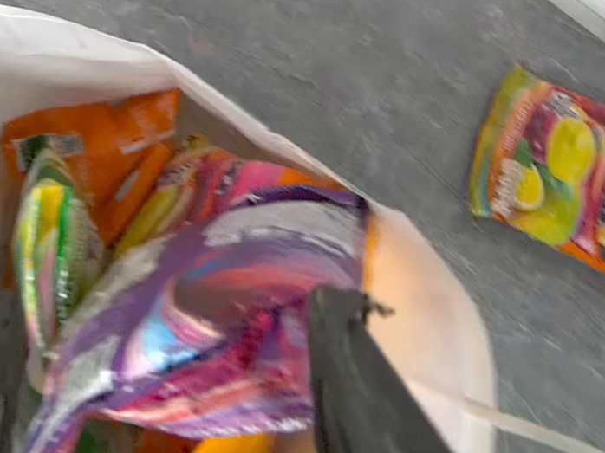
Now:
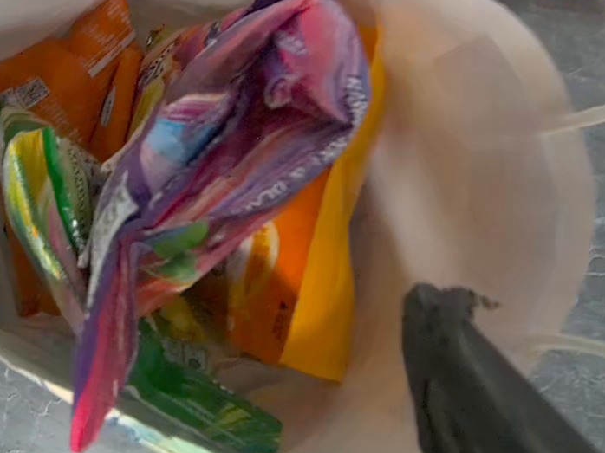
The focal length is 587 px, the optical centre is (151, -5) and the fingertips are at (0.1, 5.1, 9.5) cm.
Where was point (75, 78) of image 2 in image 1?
[109, 149]
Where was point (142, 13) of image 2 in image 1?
[187, 115]
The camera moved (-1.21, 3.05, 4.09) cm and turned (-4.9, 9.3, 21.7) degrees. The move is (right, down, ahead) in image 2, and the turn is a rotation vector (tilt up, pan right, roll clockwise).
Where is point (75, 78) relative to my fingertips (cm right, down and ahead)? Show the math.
In image 1: (109, 149)
Lens distortion: small, but non-square pixels can throw off triangulation
Depth by eye ≈ 32.6 cm
Right of the camera ≈ -4.2 cm
Down from the camera ≈ 4.3 cm
Offset = (right, down, depth) - fingertips = (-4.2, 4.3, 32.6) - (0.1, 5.1, 9.5) = (-4.3, -0.8, 23.1) cm
Between the fingers? no
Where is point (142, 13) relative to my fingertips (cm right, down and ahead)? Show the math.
In image 1: (187, 115)
Lens distortion: small, but non-square pixels can throw off triangulation
Depth by eye ≈ 36.1 cm
Right of the camera = (x - centre x) * depth / focal length = (142 - 151) * 36.1 / 587 = -0.6 cm
Down from the camera = (y - centre y) * depth / focal length = (13 - (-5)) * 36.1 / 587 = 1.1 cm
Offset = (right, down, depth) - fingertips = (-0.6, 1.1, 36.1) - (0.1, 5.1, 9.5) = (-0.7, -4.0, 26.6) cm
Between the fingers? no
